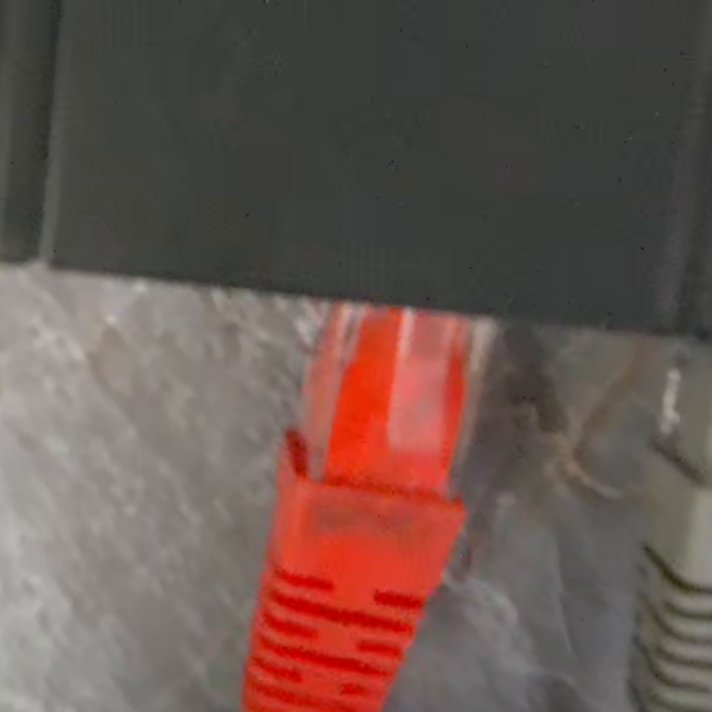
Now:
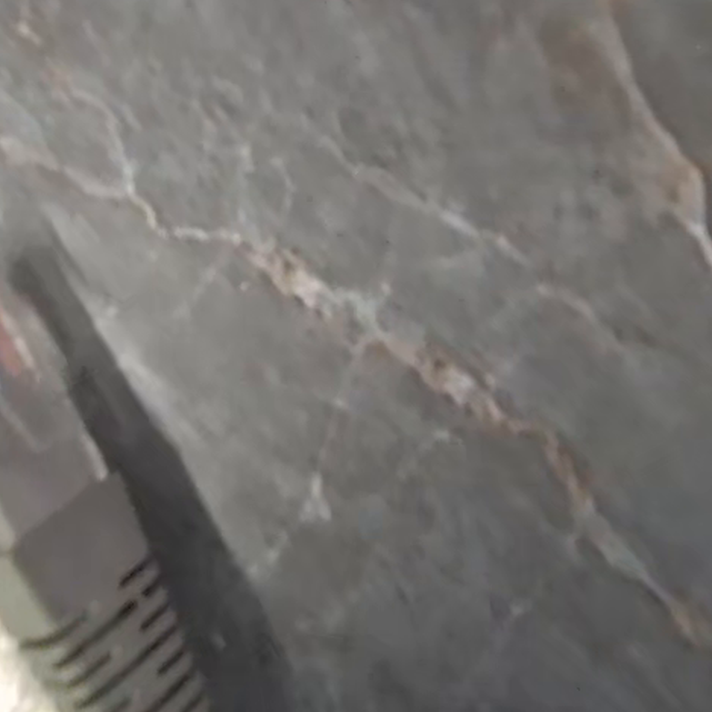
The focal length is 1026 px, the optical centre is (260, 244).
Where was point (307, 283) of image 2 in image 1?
out of view
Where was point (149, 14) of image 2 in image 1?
out of view
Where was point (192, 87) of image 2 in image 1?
out of view
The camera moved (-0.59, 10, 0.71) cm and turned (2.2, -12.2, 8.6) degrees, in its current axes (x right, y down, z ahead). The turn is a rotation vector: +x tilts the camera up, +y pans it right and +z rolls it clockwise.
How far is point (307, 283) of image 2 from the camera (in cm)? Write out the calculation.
In image 1: out of view, so can't triangulate
Depth by eye ≈ 9.5 cm
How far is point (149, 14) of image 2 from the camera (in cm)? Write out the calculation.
In image 1: out of view, so can't triangulate
Depth by eye ≈ 9.3 cm
